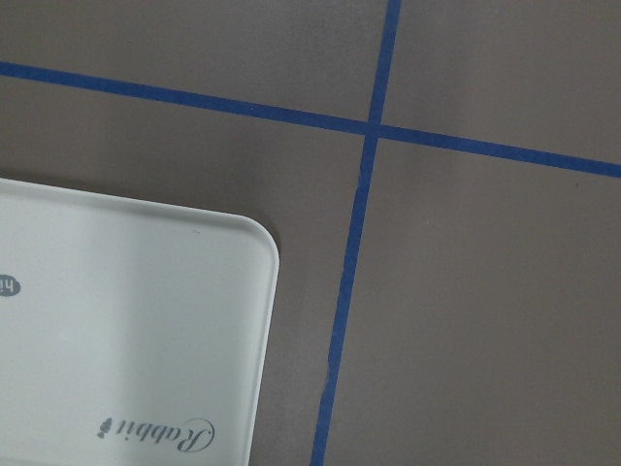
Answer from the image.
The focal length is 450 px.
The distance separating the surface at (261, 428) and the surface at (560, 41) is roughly 0.380 m.
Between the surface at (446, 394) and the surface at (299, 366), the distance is 0.119 m.
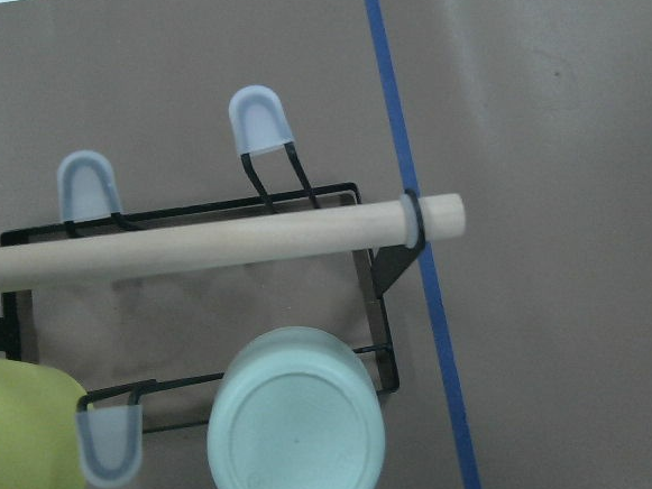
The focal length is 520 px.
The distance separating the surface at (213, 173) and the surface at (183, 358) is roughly 0.122 m.
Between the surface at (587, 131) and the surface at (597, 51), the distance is 0.063 m.
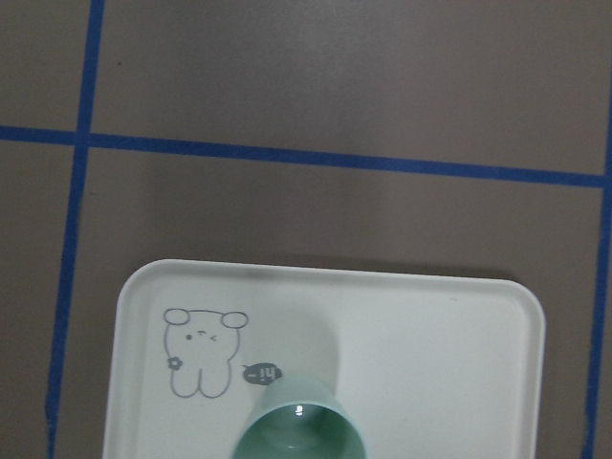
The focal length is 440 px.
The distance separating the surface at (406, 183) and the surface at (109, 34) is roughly 0.244 m.
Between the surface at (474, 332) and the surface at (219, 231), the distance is 0.204 m.
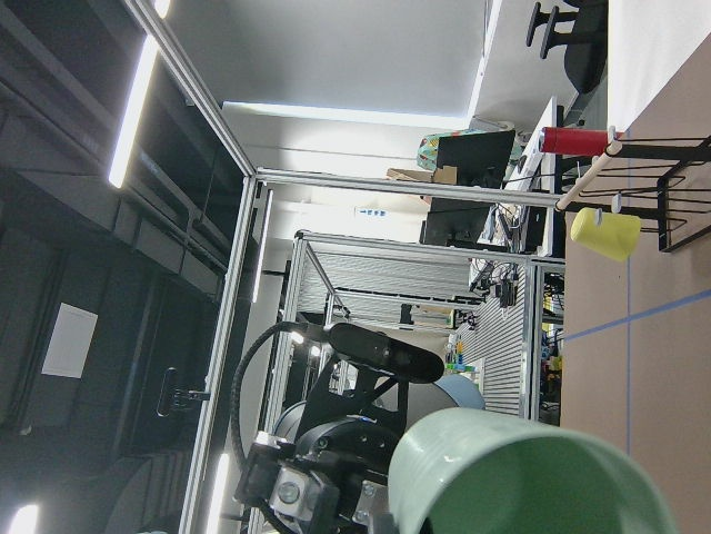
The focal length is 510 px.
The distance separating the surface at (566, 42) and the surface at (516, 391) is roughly 1.818 m.
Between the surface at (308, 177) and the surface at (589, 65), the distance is 1.975 m.
